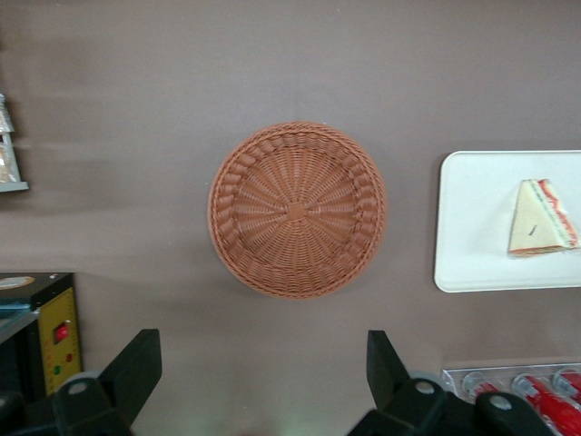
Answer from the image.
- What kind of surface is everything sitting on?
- a plain grey-brown surface
- How far back from the lens is the basket at (299, 209)? Answer in a sentence.
- The camera is separated from the basket at (299, 209) by 0.614 m.
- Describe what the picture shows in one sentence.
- A round wicker basket sits empty on a grey-brown surface, with a triangular sandwich on a white tray to the right, red cans at the lower right, a black and yellow device at the lower left, and black gripper fingers at the bottom edge.
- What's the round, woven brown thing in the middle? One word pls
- basket
- Who's farther from the camera here, the sandwich at (542, 219) or the point at (475, 392)? Answer in a sentence.
- Given the sandwich at (542, 219) and the point at (475, 392), the farther one from the lens is the point at (475, 392).
